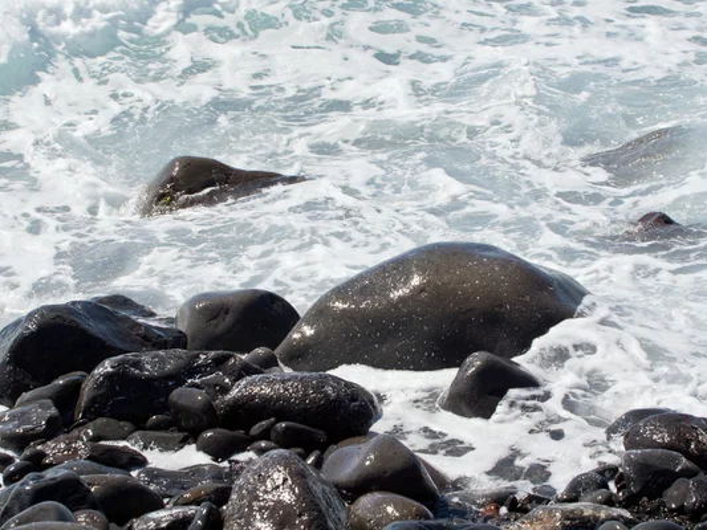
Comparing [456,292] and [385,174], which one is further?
[385,174]

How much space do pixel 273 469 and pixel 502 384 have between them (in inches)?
119

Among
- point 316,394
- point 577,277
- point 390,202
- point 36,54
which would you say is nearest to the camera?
point 316,394

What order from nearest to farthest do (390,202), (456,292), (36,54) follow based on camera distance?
1. (456,292)
2. (390,202)
3. (36,54)

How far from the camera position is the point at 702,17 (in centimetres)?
3218

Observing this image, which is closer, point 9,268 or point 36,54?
point 9,268

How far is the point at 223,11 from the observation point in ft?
113

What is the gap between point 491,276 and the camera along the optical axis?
1170cm

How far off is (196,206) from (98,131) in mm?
6256

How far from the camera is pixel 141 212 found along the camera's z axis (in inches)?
782

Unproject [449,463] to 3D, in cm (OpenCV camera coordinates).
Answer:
(43, 89, 894)

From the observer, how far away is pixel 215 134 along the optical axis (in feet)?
82.3

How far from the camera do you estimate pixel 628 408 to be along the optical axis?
9.91 metres

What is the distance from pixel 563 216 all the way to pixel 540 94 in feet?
27.1

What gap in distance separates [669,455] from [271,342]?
4.52m

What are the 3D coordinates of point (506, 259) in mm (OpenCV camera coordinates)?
(916, -36, 11960)

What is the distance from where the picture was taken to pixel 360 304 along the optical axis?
11.7 meters

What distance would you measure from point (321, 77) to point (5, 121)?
5.19 meters

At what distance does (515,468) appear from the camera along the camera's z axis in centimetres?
878

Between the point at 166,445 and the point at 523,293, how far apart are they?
3075mm

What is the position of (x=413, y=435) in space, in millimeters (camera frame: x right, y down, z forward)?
(286, 816, 9539)

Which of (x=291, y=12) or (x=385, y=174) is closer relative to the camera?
(x=385, y=174)

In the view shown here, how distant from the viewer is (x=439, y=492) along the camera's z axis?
8.29 m
